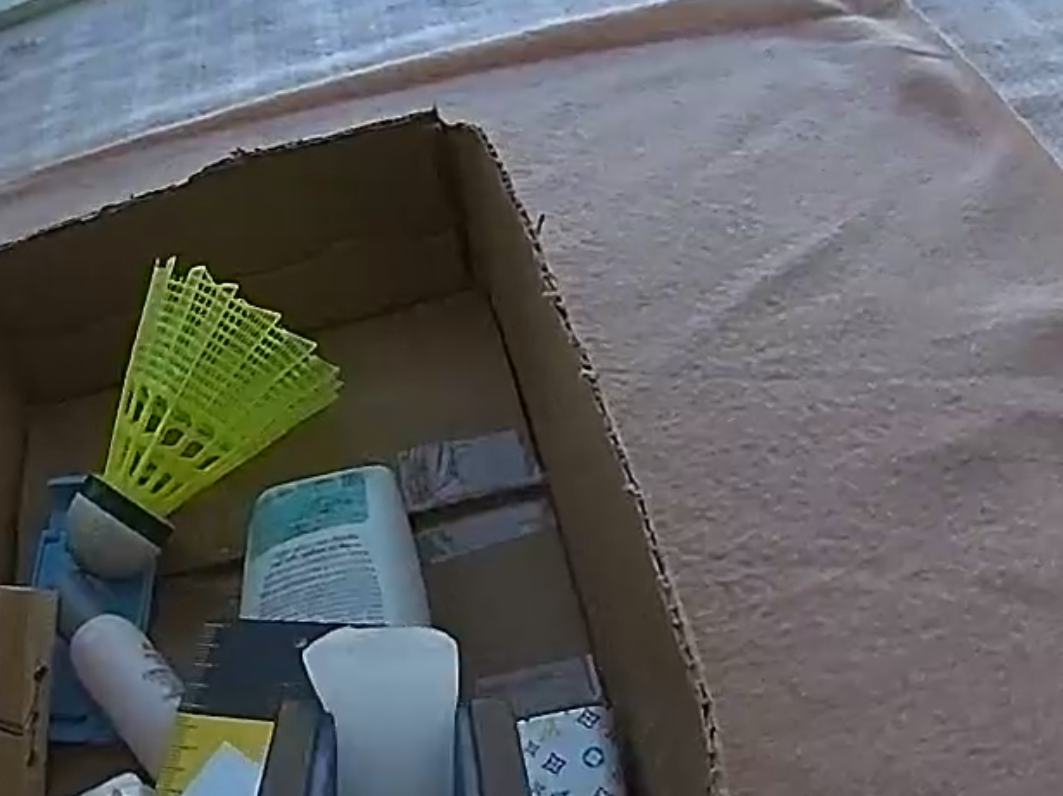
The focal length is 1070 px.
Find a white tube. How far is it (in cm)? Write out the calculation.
Pixel: (336, 548)
Opposite edges: (246, 545), (415, 545)
Size in pixels = 415 - 246 = 169 px
True size: about 4.2 cm
Distance from the camera = focal length * true size / size in pixels = 1070 * 4.2 / 169 = 26.6 cm
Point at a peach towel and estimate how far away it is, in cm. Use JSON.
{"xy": [992, 468], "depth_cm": 25.0}
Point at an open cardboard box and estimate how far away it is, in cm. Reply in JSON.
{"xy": [567, 370], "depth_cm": 23.2}
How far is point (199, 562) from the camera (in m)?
0.283
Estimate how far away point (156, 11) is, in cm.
52.0
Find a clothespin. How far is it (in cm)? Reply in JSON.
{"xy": [21, 701], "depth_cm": 24.4}
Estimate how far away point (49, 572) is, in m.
0.282
